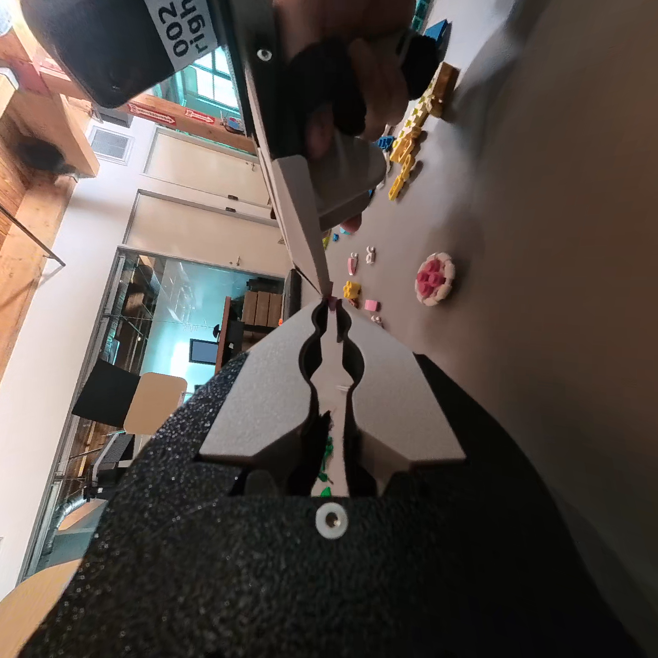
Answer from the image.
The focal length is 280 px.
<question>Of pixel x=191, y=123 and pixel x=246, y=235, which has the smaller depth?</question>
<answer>pixel x=191, y=123</answer>
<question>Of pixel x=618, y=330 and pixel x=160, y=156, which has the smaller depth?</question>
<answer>pixel x=618, y=330</answer>
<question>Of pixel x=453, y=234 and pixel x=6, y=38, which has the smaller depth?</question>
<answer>pixel x=453, y=234</answer>
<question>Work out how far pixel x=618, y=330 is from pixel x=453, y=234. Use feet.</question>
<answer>0.3</answer>
